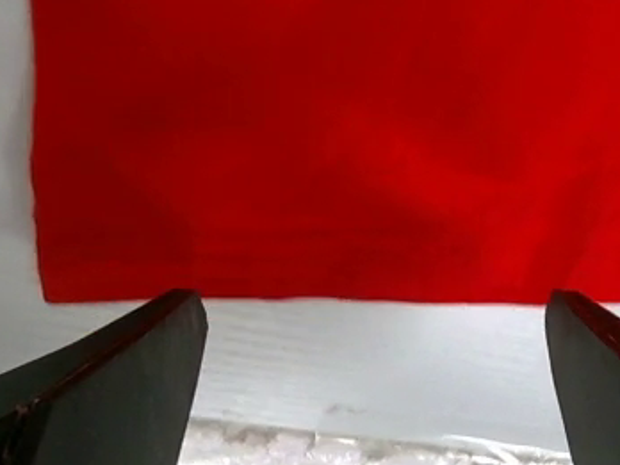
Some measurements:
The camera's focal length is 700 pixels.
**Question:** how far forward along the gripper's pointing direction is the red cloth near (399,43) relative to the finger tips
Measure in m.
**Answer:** Still 0.033 m.

